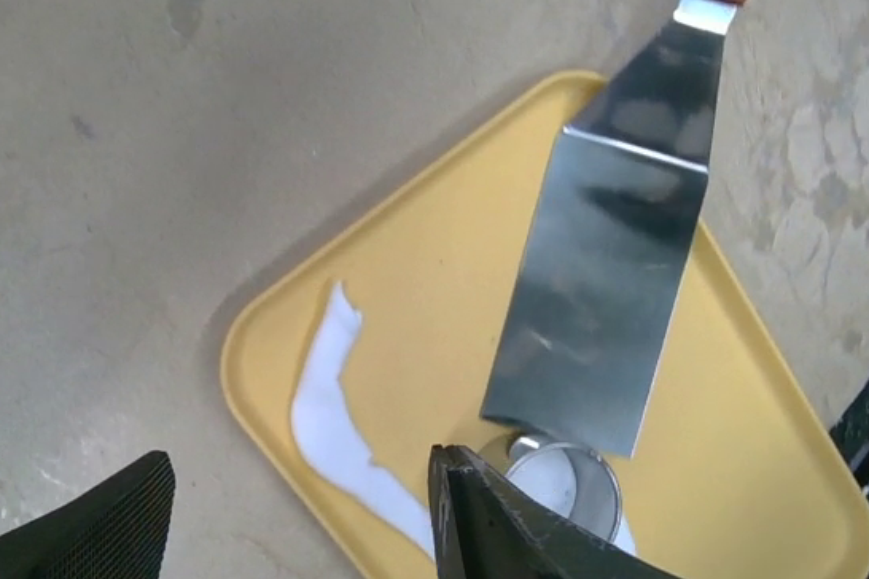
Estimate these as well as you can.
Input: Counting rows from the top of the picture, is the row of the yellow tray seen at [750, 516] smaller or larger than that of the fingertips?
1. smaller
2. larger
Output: 2
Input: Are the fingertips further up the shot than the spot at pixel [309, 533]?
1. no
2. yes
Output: 2
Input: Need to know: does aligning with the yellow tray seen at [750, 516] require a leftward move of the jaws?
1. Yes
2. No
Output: 2
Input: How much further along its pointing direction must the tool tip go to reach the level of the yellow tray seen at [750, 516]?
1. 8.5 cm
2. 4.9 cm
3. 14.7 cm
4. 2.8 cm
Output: 1
